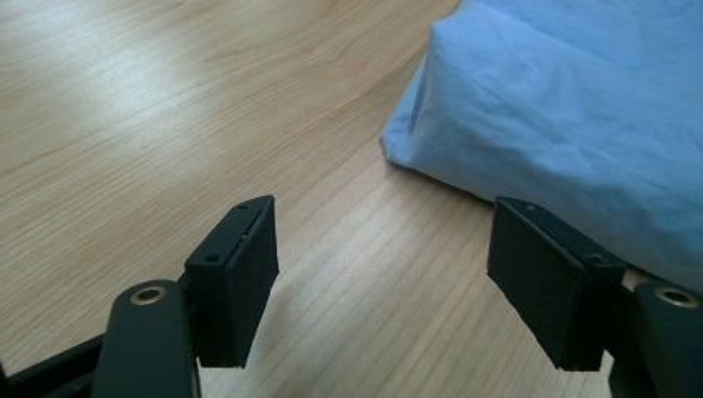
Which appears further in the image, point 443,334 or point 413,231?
point 413,231

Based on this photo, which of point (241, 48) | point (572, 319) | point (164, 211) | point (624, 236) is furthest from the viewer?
point (241, 48)

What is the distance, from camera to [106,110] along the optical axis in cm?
16.5

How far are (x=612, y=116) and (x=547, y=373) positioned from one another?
0.083m

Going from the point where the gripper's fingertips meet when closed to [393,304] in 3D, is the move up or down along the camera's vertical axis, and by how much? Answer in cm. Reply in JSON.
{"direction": "down", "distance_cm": 2.8}

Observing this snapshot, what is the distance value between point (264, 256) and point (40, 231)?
0.101m

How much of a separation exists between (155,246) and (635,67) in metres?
0.230

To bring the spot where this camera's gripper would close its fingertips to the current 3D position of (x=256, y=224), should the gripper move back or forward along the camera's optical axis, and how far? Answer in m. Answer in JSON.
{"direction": "back", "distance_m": 0.030}

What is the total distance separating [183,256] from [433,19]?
0.626 feet

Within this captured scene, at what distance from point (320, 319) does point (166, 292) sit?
60 mm

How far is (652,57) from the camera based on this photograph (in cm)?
18.2

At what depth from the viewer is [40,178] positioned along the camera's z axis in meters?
0.142

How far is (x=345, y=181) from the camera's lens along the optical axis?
148 mm

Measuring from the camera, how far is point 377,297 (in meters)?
0.122

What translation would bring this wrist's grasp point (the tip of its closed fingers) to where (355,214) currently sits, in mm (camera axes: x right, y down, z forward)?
(-8, -2, 25)

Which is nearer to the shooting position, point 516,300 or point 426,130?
point 516,300

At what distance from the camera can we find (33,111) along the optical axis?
16.2 centimetres

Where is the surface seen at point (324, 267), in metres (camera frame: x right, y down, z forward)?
(-0.010, 0.024, 0.126)

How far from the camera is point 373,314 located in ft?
0.388

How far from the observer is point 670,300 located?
60 millimetres

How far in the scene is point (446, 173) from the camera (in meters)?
0.133

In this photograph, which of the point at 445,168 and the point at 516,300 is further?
the point at 445,168

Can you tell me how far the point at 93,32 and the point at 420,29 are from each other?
0.601 ft

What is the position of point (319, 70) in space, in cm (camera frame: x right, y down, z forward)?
(-1.7, -6.6, 18.5)

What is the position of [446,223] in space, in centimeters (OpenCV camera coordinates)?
(3.7, 0.9, 13.9)

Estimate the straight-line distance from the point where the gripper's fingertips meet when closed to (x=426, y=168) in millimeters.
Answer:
36

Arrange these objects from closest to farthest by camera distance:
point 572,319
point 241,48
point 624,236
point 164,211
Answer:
point 572,319 < point 624,236 < point 164,211 < point 241,48
